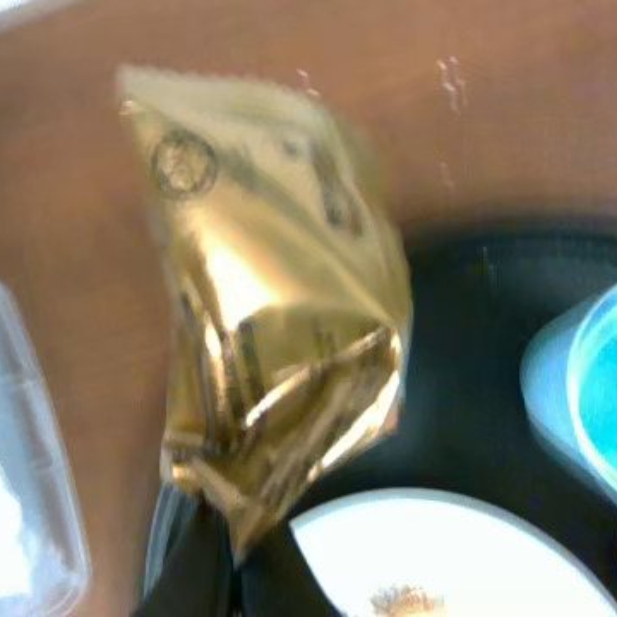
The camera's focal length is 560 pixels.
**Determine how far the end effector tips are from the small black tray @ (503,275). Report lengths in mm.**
About 207 millimeters

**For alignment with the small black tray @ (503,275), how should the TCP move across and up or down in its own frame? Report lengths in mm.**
120 millimeters right; 26 millimeters down

